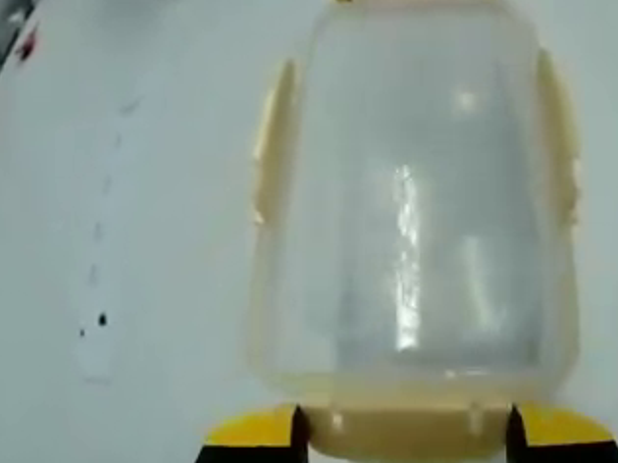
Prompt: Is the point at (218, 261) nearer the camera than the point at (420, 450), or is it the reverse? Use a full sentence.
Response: The point at (218, 261) and the point at (420, 450) differ in depth, and the closer of them is the point at (420, 450).

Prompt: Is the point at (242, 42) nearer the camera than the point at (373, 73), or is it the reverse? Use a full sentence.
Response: The point at (242, 42) and the point at (373, 73) differ in depth, and the closer of them is the point at (373, 73).

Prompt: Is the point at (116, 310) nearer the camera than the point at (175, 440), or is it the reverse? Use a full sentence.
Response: The point at (116, 310) and the point at (175, 440) differ in depth, and the closer of them is the point at (175, 440).

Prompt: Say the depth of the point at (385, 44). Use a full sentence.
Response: Looking through the camera, the point at (385, 44) is about 223 mm away.

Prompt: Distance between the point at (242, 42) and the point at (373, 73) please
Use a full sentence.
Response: As the crow flies, the point at (242, 42) to the point at (373, 73) is 188 mm.

